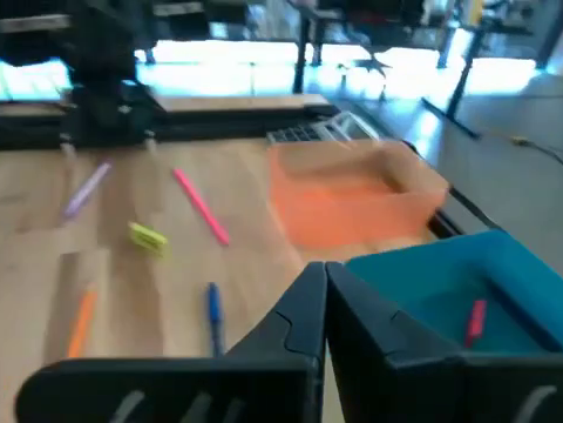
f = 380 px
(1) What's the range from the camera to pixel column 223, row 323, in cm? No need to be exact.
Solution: 33
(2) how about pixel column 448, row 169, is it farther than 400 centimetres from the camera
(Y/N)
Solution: N
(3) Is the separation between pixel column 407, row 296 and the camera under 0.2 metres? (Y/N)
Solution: N
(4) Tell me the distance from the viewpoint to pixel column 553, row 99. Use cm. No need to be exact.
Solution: 396
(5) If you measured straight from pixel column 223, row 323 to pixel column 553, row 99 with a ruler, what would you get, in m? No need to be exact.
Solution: 4.86
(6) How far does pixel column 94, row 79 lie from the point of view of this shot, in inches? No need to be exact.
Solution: 20
